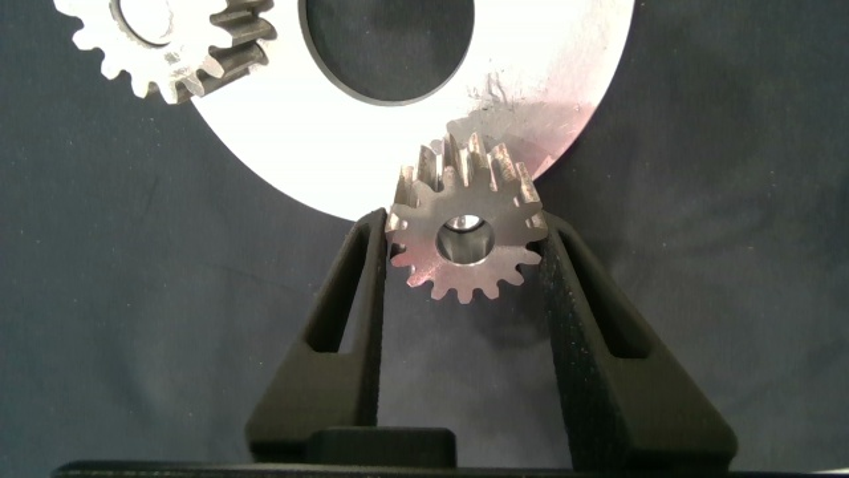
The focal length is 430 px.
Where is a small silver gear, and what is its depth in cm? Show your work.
Pixel: (479, 247)
Edges: (394, 201), (543, 238)
Size in pixels = √((543 − 394)² + (238 − 201)²) = 154 px
Real size ≈ 4.0 cm
Distance from the camera = focal length × real size ÷ size in pixels = 430 × 4.0 ÷ 154 = 11.2 cm
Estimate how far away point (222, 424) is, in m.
0.241
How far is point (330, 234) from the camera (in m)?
0.172
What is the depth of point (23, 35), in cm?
13.8
